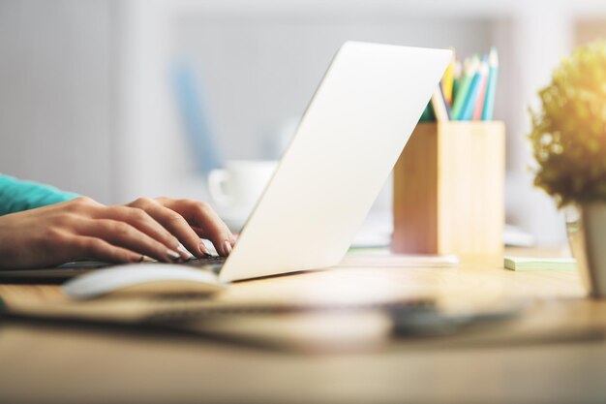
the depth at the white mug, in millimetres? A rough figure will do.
About 1397 mm

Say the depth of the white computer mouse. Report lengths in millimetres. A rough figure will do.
About 707 mm

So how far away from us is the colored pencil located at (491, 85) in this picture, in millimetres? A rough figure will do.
About 1044 mm

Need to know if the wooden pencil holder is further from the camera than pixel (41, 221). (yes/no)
Yes

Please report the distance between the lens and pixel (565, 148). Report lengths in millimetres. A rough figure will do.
About 729 mm

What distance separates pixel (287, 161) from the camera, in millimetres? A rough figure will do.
About 735 mm

